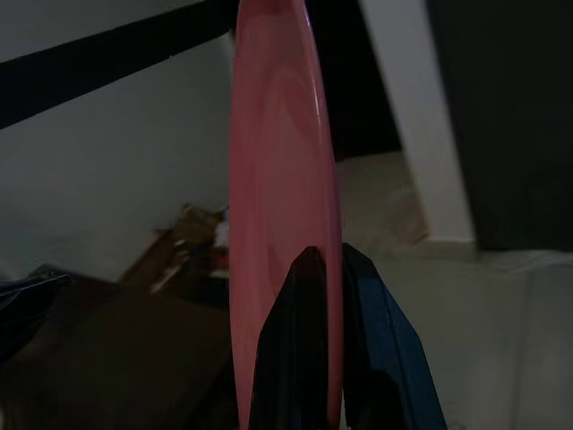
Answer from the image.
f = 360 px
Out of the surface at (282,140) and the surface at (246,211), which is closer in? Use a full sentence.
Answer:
Between the surface at (282,140) and the surface at (246,211), the one more in the foreground is the surface at (282,140).
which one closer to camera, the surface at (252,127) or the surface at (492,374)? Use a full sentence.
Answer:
In the depth comparison of the surface at (252,127) and the surface at (492,374), the closer one is the surface at (252,127).
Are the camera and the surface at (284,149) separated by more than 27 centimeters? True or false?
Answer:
false
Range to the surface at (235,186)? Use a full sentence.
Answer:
The surface at (235,186) lies at roughly 20.4 centimeters from the camera.
